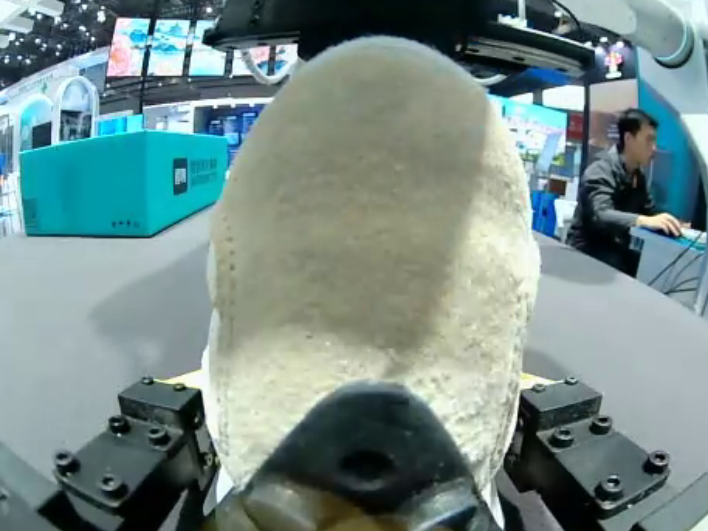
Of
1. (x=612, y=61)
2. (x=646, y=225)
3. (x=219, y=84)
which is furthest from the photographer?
(x=219, y=84)

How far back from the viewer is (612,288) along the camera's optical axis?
0.267 m

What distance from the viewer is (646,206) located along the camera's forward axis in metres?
1.091

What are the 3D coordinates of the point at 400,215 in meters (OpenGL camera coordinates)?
(0.008, 0.008, -0.053)

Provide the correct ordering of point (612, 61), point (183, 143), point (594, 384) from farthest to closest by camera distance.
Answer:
point (612, 61) → point (183, 143) → point (594, 384)

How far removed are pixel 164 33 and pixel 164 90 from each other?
41.89 inches

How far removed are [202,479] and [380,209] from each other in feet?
0.265

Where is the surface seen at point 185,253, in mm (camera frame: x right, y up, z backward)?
(-188, 12, -330)

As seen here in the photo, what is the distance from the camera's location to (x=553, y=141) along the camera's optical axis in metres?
2.159

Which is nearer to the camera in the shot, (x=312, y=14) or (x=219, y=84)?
(x=312, y=14)

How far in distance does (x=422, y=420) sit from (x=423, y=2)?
106 mm

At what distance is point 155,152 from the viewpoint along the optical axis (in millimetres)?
357

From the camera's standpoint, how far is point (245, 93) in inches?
177.13

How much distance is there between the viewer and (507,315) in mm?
56

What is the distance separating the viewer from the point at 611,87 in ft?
9.612

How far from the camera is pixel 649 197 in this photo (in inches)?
42.64

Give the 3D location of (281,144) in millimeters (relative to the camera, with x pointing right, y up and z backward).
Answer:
(-13, 21, -54)

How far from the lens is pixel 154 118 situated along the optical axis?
431.5cm

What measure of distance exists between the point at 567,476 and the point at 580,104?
520.8 centimetres

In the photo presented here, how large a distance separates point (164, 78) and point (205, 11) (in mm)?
1317

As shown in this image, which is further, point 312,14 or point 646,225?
point 646,225

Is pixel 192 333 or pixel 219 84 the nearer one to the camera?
pixel 192 333

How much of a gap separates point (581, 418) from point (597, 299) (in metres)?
0.251
